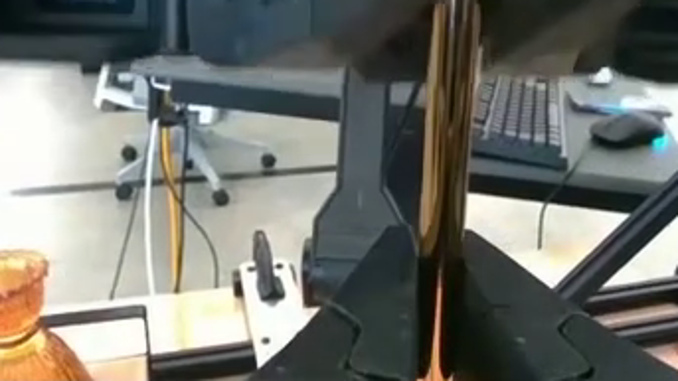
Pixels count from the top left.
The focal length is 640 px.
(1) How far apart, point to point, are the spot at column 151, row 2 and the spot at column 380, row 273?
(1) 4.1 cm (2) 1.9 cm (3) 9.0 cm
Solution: (3) 9.0 cm
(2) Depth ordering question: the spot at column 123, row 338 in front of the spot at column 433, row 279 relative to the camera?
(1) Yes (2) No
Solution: (2) No
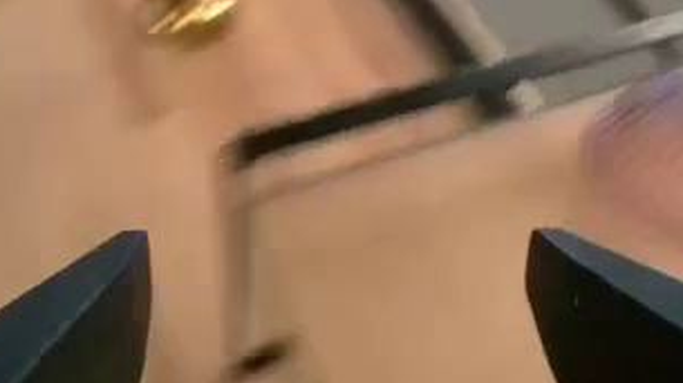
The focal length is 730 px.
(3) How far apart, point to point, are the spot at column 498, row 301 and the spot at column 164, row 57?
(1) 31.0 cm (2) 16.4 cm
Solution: (1) 31.0 cm
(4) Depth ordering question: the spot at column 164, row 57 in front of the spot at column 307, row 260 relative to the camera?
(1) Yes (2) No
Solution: (2) No
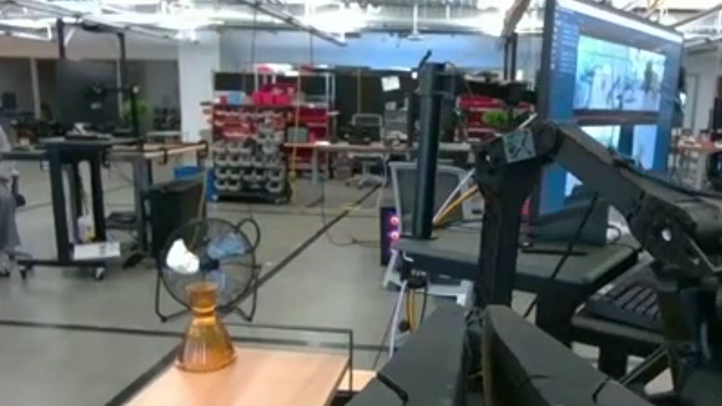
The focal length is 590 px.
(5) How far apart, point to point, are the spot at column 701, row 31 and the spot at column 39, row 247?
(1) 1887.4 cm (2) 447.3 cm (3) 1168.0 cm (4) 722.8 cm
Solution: (2) 447.3 cm
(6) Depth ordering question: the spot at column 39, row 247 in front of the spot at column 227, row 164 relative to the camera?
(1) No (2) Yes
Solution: (2) Yes
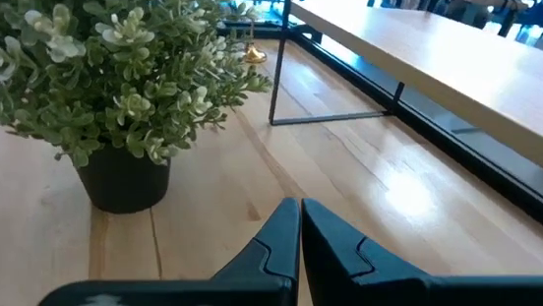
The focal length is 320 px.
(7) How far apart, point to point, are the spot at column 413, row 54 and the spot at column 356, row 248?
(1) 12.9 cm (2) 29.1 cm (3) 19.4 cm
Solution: (3) 19.4 cm
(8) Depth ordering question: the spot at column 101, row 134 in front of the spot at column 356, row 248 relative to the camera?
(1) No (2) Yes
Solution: (1) No
